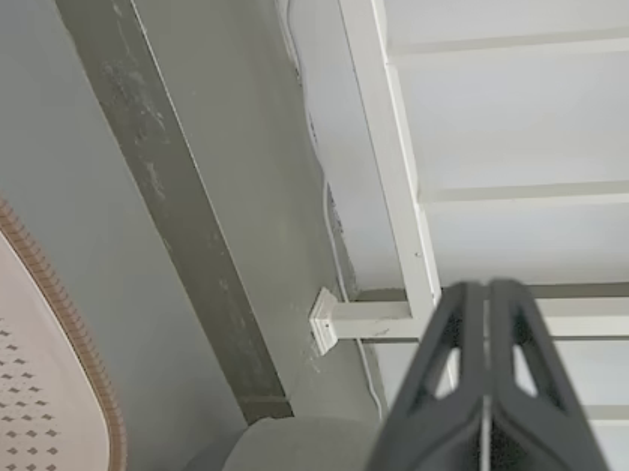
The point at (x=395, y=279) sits one hundred twenty-two centimetres from the camera.
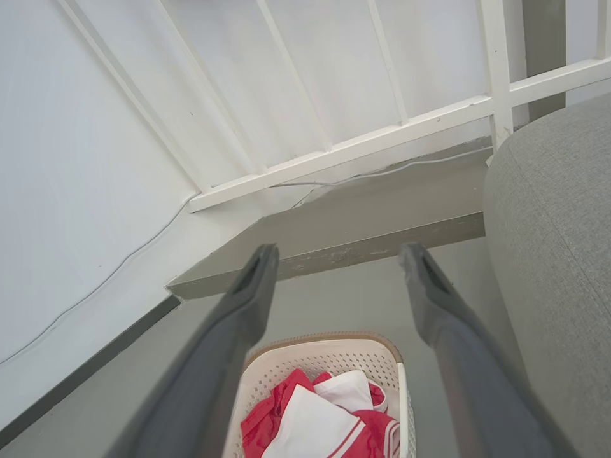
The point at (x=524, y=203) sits thirty-one centimetres from the camera.
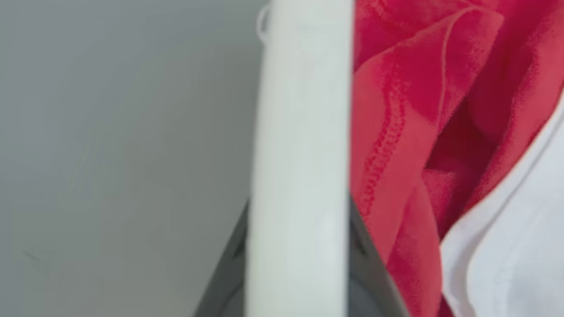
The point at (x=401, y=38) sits thirteen centimetres from the camera.
